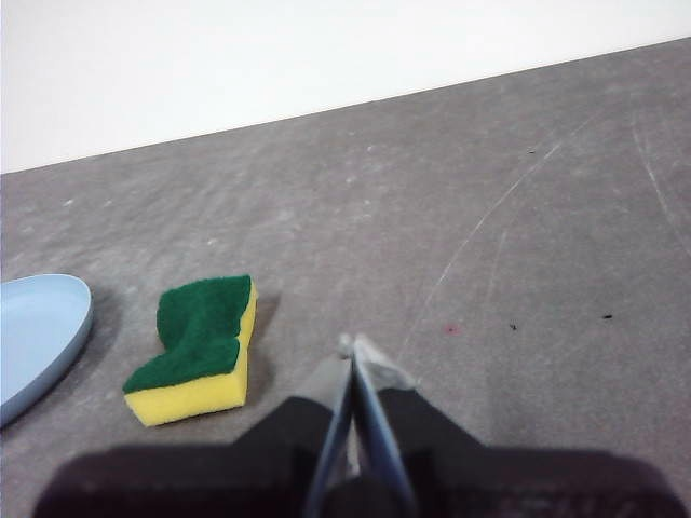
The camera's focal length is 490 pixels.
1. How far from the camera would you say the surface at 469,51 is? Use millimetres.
Around 711 mm.
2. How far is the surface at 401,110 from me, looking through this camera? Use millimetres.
Around 691 mm.
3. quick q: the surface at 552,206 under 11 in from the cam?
No.
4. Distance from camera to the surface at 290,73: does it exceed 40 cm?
Yes.
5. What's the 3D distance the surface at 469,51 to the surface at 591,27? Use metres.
Around 0.166 m.
